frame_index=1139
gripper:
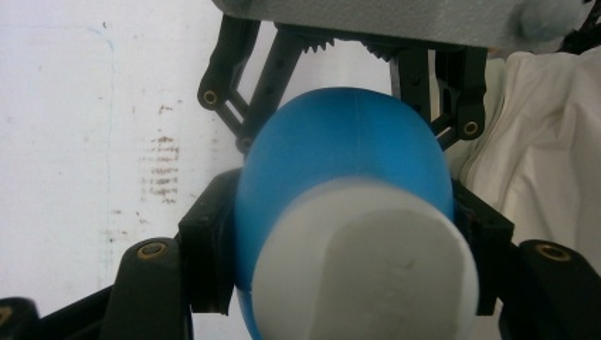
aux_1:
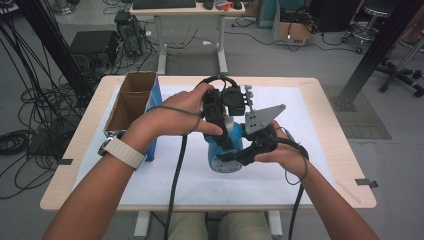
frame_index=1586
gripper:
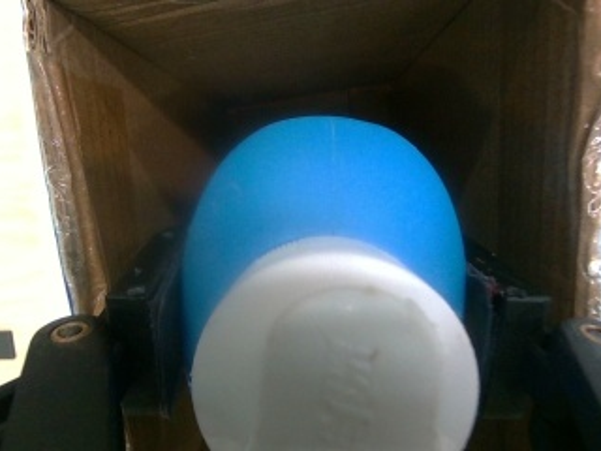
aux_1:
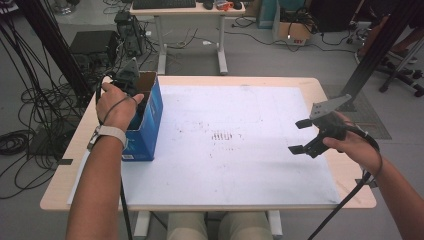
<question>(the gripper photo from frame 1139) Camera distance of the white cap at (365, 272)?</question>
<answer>5.3 cm</answer>
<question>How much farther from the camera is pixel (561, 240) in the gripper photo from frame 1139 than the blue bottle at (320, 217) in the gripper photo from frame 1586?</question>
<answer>26.7 cm</answer>
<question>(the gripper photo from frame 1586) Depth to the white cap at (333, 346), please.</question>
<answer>5.8 cm</answer>
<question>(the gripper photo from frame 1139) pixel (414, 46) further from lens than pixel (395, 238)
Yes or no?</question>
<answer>Yes</answer>
